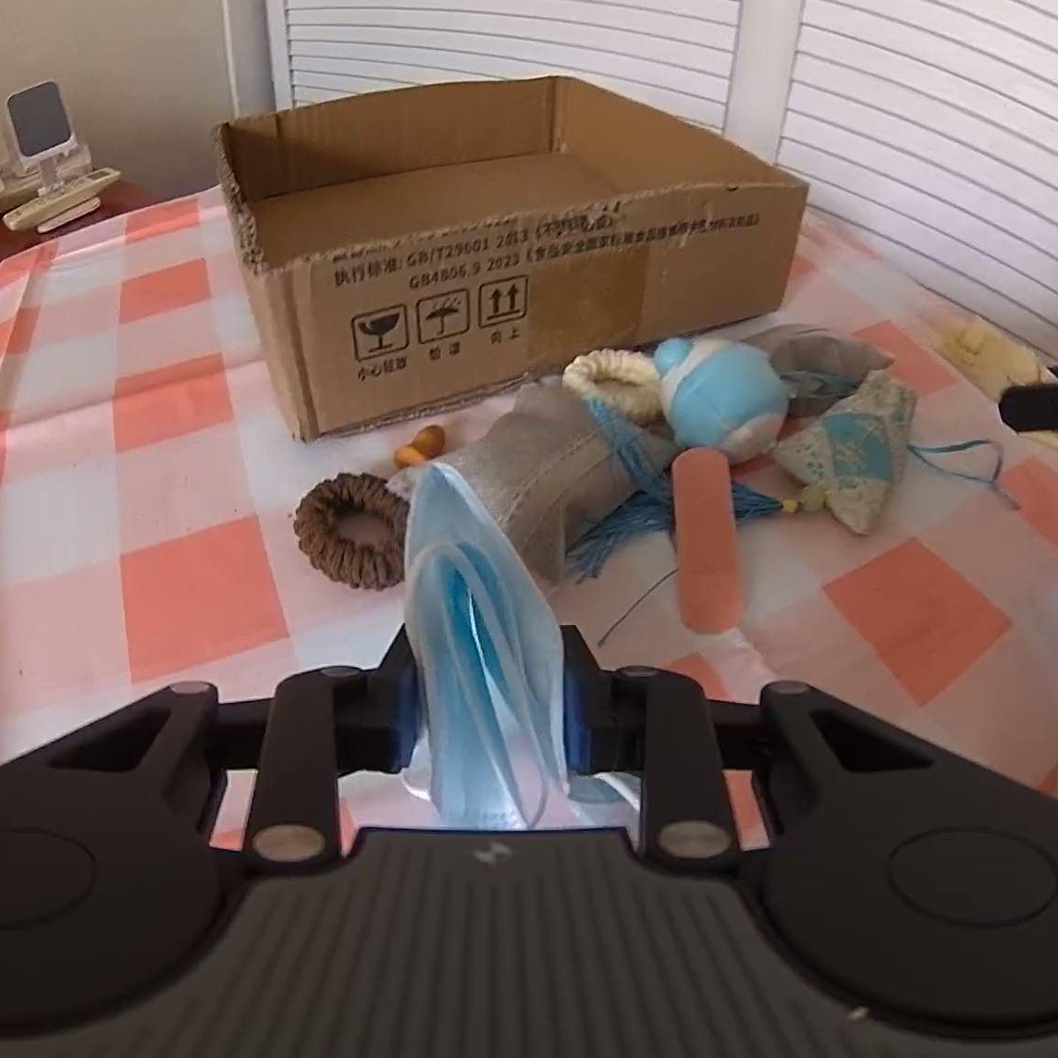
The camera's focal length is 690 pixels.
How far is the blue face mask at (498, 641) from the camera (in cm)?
12.2
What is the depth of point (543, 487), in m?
0.210
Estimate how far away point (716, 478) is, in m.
0.224
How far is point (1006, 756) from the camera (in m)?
0.158
